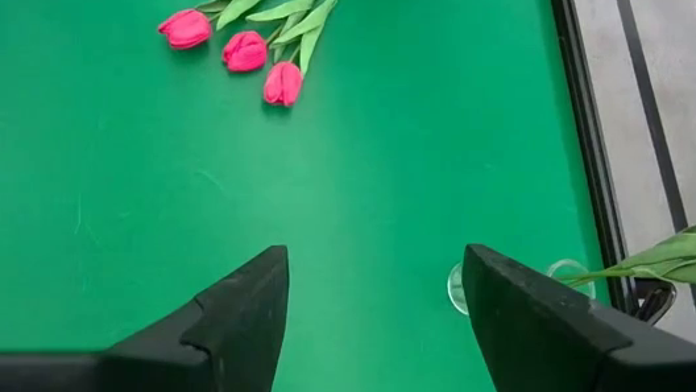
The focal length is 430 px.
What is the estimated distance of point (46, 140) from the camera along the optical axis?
15.19 inches

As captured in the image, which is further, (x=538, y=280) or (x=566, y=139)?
(x=566, y=139)

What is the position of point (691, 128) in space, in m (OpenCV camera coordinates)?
(1.399, -0.274, 1.769)

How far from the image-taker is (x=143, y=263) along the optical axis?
383 mm

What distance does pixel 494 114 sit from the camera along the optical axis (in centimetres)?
51.9

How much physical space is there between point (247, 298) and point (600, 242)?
546 millimetres

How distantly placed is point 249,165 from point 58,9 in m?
0.250

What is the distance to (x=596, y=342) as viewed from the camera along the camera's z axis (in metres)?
0.061

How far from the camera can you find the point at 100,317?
36.5cm

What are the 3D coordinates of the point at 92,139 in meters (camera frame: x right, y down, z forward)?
(-0.243, -0.054, 0.396)

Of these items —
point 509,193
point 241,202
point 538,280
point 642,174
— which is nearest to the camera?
point 538,280

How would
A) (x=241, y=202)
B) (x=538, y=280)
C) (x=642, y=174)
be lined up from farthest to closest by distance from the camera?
(x=642, y=174) → (x=241, y=202) → (x=538, y=280)

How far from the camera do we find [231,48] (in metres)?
0.422

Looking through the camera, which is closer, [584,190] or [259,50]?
[259,50]

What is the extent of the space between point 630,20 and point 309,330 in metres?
2.079

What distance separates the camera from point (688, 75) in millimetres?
1839

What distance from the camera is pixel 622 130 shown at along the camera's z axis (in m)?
1.675

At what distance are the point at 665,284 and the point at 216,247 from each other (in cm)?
50.7

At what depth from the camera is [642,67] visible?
1.785 metres

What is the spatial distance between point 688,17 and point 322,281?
2.325m

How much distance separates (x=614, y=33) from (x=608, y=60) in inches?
5.55

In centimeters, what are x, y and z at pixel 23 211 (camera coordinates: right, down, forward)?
(-29.1, 1.4, 36.8)

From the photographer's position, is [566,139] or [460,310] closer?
[460,310]
